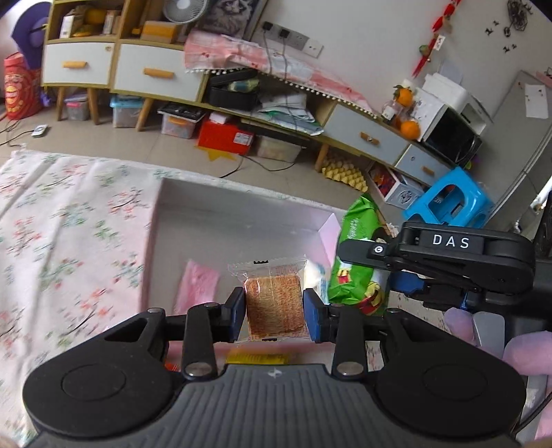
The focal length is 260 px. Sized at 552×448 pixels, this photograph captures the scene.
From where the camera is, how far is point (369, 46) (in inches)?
30.87

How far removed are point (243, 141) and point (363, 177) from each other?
25.40 inches

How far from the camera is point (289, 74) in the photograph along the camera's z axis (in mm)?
692

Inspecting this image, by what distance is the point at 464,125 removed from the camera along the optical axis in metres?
0.819

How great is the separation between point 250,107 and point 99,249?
71.3 centimetres

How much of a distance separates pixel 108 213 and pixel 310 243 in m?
0.225

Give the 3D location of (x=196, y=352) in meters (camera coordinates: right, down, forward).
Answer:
(-0.022, 0.034, 0.067)

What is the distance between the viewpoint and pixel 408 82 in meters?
0.852

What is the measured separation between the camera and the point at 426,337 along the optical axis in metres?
0.076

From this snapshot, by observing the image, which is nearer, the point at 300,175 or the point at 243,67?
the point at 243,67

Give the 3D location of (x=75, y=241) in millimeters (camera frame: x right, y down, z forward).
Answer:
(-175, 6, 178)

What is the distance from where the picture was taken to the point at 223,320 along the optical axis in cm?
9.7

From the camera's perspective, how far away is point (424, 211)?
3.330 feet

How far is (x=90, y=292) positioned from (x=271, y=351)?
0.482 ft

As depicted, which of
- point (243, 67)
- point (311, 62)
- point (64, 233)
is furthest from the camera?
point (311, 62)

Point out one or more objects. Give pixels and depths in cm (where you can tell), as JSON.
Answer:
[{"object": "green chip bag", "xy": [360, 282]}, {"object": "yellow packet", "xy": [257, 359]}, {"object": "clear-wrapped orange cracker packet", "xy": [274, 303]}, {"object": "floral cloth", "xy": [69, 234], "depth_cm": 17.9}, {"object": "pink sachet", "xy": [197, 288], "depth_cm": 18.0}, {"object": "pink box", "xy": [154, 241]}]

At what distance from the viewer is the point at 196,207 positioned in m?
0.261

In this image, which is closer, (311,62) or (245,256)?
(245,256)
